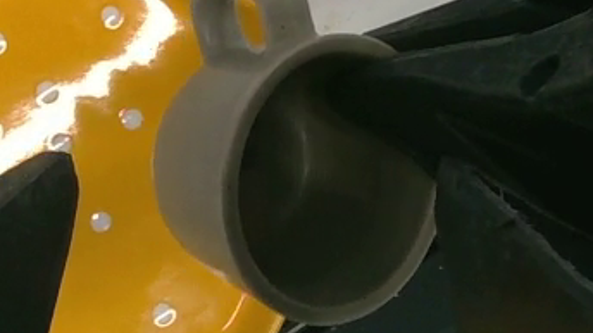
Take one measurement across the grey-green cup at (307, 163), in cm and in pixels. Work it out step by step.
True size: about 7.1 cm
Edge pixels: (193, 74), (423, 253)
Apparent size = sqrt((423 - 193)^2 + (253 - 74)^2) = 291 px
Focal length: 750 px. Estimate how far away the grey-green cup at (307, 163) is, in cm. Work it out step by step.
Distance from the camera = focal length * true size / apparent size = 750 * 7.1 / 291 = 18.3 cm
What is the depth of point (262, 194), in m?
0.198
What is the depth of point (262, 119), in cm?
19.8
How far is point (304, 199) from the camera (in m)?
0.200
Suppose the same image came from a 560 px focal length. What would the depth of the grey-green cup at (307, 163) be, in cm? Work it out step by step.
Distance from the camera = focal length * true size / apparent size = 560 * 7.1 / 291 = 13.7 cm
